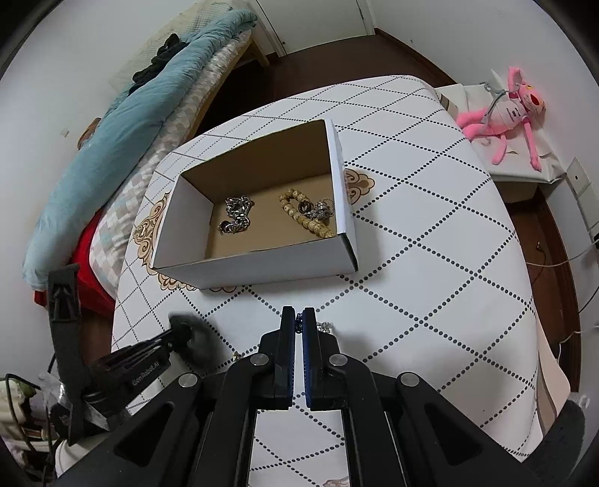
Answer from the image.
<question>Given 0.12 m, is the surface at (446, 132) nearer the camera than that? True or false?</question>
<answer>false</answer>
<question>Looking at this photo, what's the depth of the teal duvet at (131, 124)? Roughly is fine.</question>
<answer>0.40 m</answer>
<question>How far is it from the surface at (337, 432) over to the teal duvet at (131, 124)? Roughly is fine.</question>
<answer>0.71 m</answer>
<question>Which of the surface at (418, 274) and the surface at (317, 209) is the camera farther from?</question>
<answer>the surface at (317, 209)</answer>
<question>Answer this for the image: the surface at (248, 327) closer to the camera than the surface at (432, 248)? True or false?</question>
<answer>false</answer>
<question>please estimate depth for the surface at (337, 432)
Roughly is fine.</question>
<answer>0.15 m</answer>
